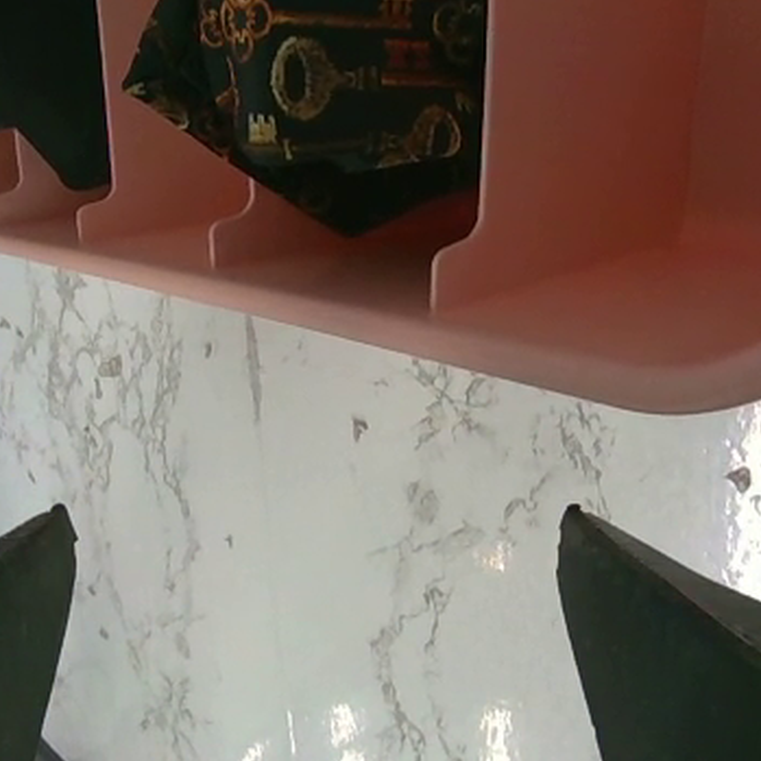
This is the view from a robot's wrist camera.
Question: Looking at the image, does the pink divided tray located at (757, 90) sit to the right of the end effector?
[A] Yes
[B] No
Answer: A

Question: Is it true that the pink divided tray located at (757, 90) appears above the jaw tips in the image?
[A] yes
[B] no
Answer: A

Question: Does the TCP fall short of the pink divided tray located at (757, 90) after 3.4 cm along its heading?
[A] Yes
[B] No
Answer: A

